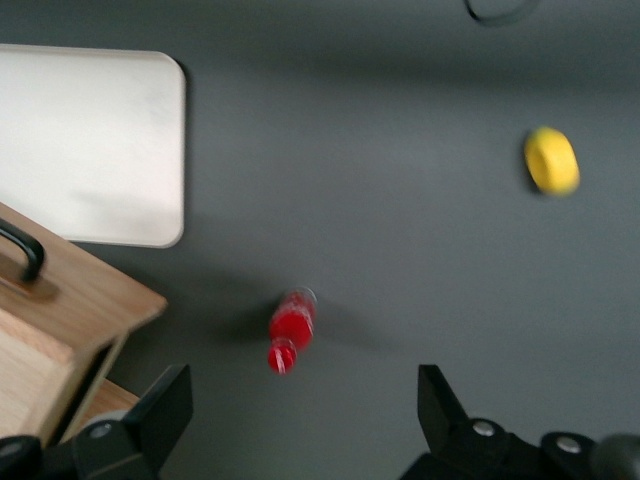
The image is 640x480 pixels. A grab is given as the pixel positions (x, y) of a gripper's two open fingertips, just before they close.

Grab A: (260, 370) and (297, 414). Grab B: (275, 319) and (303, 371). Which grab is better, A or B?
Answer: B

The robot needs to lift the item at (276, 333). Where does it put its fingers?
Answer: [[264, 335], [307, 347]]

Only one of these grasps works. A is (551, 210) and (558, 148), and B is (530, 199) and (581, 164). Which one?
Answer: B

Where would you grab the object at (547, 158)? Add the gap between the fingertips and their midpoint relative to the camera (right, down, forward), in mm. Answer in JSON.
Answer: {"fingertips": [[518, 173], [578, 152]], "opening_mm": 84, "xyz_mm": [306, -106, 521]}

